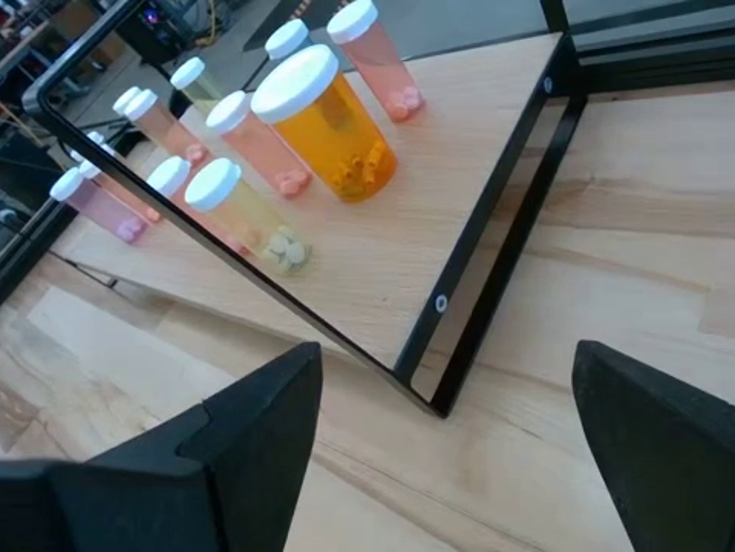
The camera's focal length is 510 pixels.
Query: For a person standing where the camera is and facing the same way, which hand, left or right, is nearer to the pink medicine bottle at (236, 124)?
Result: left
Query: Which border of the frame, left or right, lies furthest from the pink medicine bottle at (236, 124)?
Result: right
